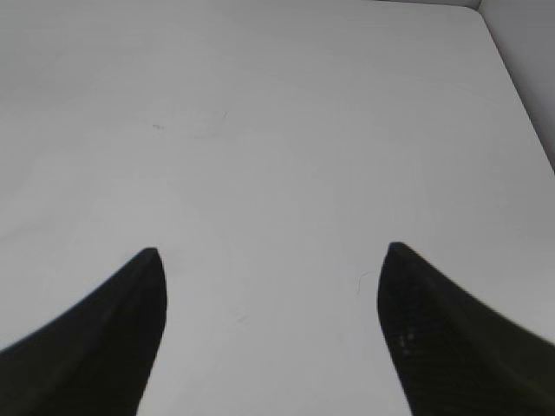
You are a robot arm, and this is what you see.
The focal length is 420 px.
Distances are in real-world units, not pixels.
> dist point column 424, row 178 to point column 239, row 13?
Straight line: 13.5in.
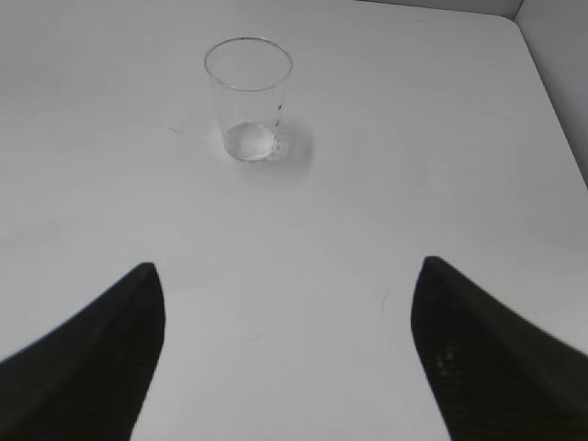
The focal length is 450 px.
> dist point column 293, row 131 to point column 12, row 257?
Straight line: 10.5in.
